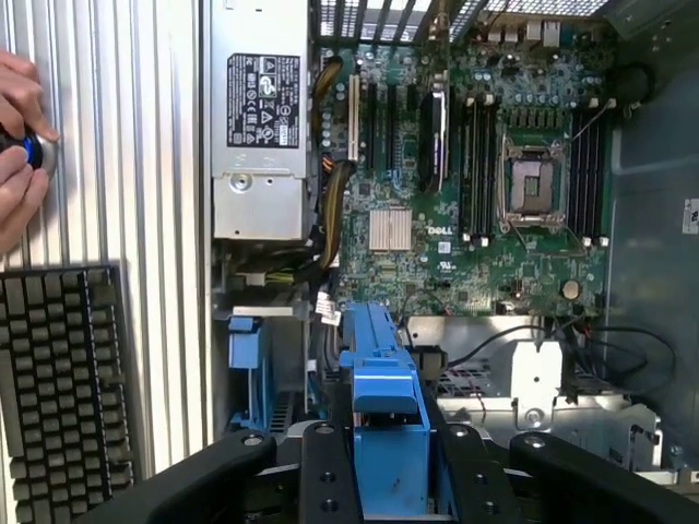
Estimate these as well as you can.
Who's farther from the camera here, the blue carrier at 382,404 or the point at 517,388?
The point at 517,388.
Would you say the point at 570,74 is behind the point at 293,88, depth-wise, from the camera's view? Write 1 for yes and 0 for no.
1
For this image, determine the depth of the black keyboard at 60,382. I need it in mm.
Around 438 mm.
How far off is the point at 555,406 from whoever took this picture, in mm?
Around 404 mm.
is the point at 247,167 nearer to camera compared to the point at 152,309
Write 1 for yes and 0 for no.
1
